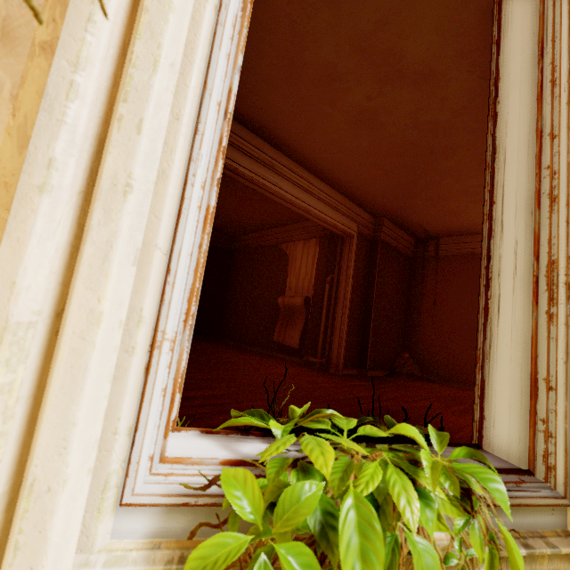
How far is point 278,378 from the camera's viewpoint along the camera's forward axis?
4.84 m

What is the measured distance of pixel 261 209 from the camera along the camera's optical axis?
7.68 m

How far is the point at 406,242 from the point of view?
25.8 feet

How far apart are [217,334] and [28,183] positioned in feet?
33.8

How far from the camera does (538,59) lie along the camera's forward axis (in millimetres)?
1039

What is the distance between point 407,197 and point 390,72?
308 cm

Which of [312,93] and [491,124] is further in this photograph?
[312,93]

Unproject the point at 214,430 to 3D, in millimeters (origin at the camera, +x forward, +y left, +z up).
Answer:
(771, 191, -394)

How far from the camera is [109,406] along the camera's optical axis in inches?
21.4

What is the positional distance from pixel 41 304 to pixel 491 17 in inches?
153

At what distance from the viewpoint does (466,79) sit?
315 cm

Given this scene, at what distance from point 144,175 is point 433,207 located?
6836 mm

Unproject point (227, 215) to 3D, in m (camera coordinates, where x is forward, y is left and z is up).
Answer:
(8.53, 1.72, 2.07)

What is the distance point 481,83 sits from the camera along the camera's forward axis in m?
3.17

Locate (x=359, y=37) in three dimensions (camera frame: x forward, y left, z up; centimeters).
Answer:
(287, -75, 249)

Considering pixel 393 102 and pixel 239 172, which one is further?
pixel 239 172

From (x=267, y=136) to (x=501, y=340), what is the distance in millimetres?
4557

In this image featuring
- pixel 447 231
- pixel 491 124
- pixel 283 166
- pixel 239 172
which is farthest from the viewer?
pixel 447 231

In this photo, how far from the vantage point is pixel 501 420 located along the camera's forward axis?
0.96 meters

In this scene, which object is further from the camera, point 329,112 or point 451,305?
point 451,305

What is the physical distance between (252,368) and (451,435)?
11.1 feet

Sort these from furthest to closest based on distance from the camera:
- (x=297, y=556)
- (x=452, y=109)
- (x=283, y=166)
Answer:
(x=283, y=166)
(x=452, y=109)
(x=297, y=556)

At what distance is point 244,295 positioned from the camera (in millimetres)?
9602
